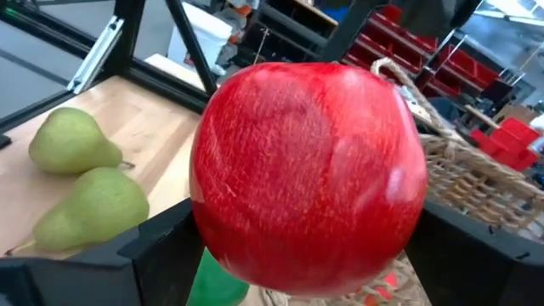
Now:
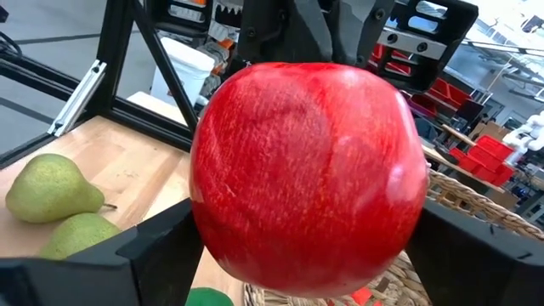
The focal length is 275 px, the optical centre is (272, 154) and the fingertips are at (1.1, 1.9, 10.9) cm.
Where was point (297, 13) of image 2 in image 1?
out of view
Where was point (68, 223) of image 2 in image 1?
[88, 175]
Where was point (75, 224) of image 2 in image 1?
[95, 177]
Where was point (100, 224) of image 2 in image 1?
[119, 179]
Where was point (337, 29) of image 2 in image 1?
out of view
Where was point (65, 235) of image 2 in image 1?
[86, 186]
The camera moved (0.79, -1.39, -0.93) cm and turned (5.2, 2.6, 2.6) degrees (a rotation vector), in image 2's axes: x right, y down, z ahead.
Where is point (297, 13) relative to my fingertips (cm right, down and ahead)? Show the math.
In image 1: out of view, so can't triangulate
Depth ≈ 11.1 cm
Right of the camera = (x - centre x) · depth / focal length = (297 - 272) · 11.1 / 275 = 1.0 cm
Down from the camera = (y - centre y) · depth / focal length = (13 - 154) · 11.1 / 275 = -5.7 cm
From the fingertips = (right, down, depth) - fingertips = (1.0, -5.7, 11.1) - (1.1, 1.9, 10.9) = (-0.1, -7.6, 0.2) cm
Would the fingertips close on that exact spot? no
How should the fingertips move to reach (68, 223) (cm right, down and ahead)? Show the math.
In image 1: (88, 175)
Lens distortion: small, but the parallax is too slight for a reliable depth
Depth ≈ 25.8 cm
Right of the camera ≈ -19.5 cm
Down from the camera ≈ 6.5 cm
From the fingertips = (right, down, depth) - fingertips = (-19.5, 6.5, 25.8) - (1.1, 1.9, 10.9) = (-20.6, 4.6, 14.9) cm
Would the fingertips close on that exact spot? no
